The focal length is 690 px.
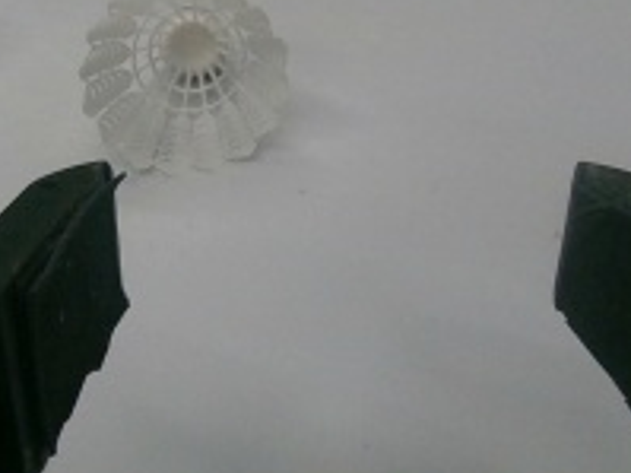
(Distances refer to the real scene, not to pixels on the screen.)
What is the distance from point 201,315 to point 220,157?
0.212 ft

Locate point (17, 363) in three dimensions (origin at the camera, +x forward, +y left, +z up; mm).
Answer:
(70, 31, -13)

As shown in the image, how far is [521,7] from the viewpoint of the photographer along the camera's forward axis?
0.950 ft

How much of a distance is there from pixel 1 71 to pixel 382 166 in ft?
0.583

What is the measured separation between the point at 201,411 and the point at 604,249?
0.098 m

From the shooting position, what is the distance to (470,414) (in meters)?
0.153

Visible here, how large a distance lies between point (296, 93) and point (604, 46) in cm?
11.9

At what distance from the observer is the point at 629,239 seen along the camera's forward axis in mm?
87

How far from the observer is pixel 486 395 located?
156 millimetres

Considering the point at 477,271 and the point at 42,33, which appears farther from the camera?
the point at 42,33

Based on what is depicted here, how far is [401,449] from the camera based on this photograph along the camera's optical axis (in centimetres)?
14.8

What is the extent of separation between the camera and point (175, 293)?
184 millimetres

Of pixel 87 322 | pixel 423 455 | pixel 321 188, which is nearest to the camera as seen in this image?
pixel 87 322

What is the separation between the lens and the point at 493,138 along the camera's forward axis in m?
0.225

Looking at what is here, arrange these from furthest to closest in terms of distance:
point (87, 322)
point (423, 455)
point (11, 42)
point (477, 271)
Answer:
point (11, 42), point (477, 271), point (423, 455), point (87, 322)

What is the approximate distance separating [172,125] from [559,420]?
14.4 centimetres

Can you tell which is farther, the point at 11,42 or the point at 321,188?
the point at 11,42

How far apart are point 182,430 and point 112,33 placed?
0.397ft

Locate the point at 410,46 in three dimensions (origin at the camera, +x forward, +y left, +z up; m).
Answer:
(0.272, -0.038, 0.076)

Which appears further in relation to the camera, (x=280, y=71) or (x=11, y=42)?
(x=11, y=42)

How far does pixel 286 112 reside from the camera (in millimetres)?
243

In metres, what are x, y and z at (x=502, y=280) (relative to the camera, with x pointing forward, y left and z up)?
(0.180, -0.048, -0.011)

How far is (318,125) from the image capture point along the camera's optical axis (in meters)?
0.236
